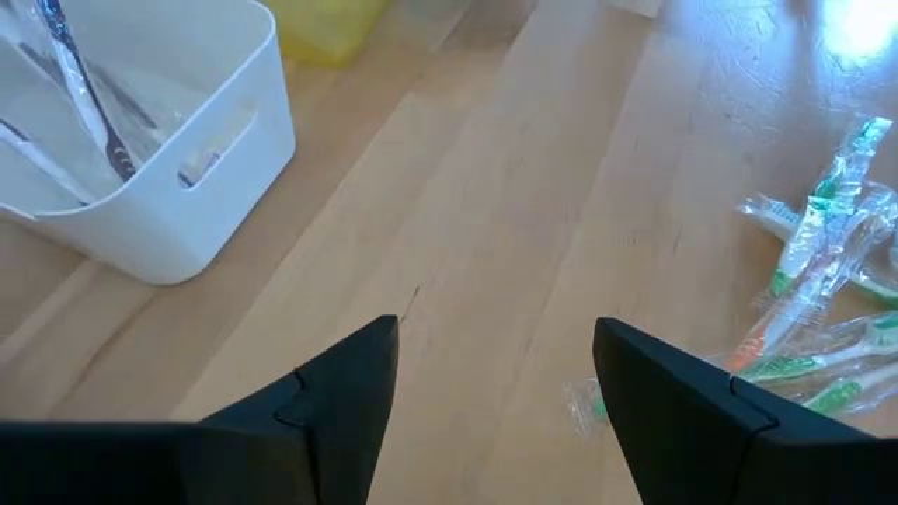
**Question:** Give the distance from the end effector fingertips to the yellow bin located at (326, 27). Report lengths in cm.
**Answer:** Distance is 27.7 cm.

